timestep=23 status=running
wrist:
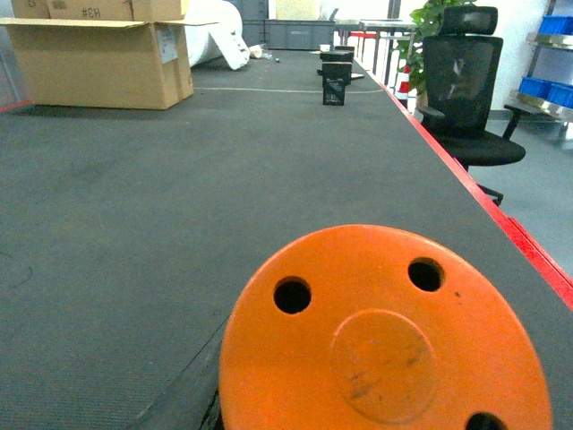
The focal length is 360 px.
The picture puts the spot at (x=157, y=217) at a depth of 57.0cm.
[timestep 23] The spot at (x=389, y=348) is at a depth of 7.1cm.
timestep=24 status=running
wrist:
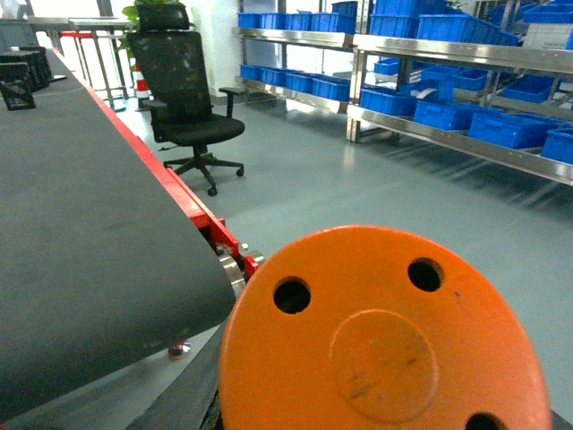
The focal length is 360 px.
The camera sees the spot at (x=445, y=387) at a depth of 6.5cm.
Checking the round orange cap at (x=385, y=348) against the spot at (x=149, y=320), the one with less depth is the round orange cap at (x=385, y=348).
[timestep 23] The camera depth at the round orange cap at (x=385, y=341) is 7.1cm.
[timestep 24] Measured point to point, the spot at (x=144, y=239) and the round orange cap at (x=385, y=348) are 51.1cm apart.
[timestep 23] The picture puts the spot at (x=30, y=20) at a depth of 98.0cm.
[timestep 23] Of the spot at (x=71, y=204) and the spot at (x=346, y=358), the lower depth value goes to the spot at (x=346, y=358).
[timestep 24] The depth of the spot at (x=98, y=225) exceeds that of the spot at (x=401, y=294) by 48.0cm.
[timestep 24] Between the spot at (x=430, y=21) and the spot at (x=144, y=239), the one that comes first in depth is the spot at (x=144, y=239).
